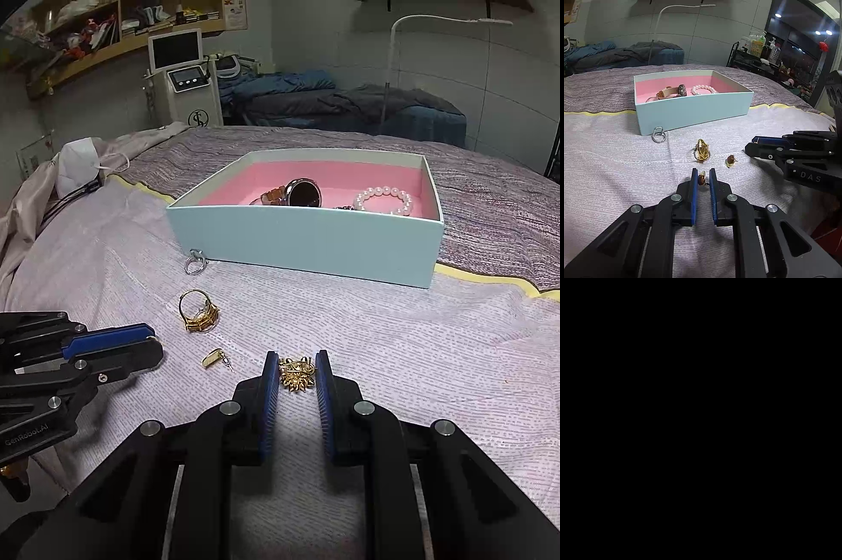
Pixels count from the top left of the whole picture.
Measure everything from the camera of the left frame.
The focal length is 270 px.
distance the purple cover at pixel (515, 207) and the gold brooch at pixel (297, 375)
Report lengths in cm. approximately 29.4 centimeters
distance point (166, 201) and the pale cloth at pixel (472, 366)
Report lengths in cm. approximately 36.0 centimeters
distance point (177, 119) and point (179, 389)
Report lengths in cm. approximately 161.3 centimeters
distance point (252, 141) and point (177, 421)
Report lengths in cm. approximately 51.9 centimeters
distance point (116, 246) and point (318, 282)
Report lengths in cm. approximately 21.3 centimeters
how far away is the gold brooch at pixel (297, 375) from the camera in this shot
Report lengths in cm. approximately 11.9 centimeters
